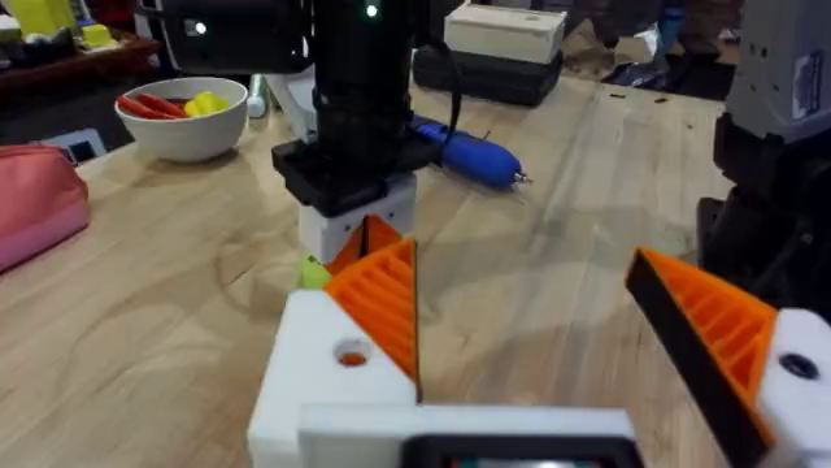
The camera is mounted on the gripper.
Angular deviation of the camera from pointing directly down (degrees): 54
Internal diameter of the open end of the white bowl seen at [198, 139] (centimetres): 14
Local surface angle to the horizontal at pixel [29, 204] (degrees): 61
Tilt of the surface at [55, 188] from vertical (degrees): 17
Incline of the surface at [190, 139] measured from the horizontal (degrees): 71
